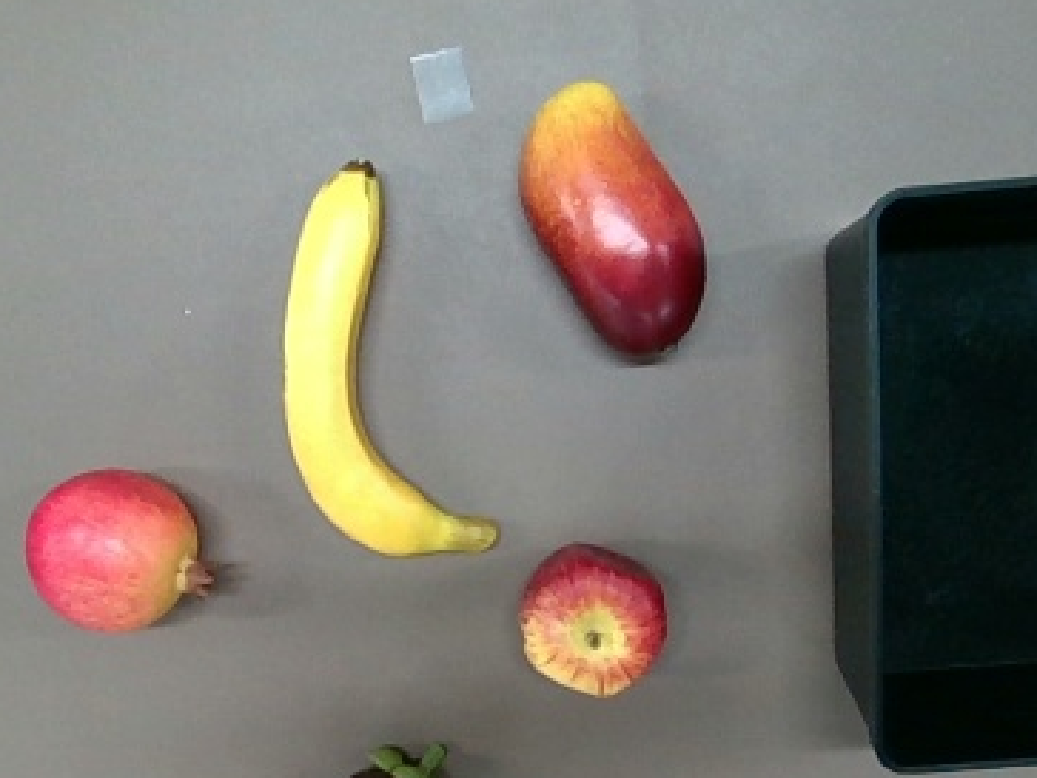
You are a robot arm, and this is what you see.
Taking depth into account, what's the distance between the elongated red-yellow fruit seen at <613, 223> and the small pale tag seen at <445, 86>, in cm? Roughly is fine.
11 centimeters
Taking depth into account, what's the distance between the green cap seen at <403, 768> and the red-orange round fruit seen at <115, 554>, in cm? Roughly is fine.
18 centimeters
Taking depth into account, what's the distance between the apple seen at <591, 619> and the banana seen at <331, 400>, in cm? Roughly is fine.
15 centimeters
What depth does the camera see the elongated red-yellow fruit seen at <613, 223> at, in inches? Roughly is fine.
18 inches
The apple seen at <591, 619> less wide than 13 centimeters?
yes
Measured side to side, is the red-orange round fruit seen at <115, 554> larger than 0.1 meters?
no
